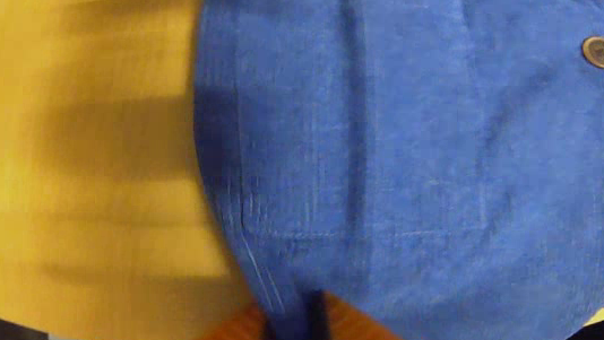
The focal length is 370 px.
measured depth of the blue garment located at column 431, row 98 ... 136 millimeters
viewer distance to the yellow worktop located at column 22, row 98 ... 137 millimeters
the yellow worktop located at column 22, row 98 to the blue garment located at column 431, row 98 straight line ... 191 millimeters
distance from pixel column 219, row 115 to pixel column 515, row 83 ... 129 millimeters
Euclidean distance pixel column 119, row 255 to pixel column 249, row 3 ... 131 millimeters
pixel column 515, row 83 observed depth ... 139 millimeters
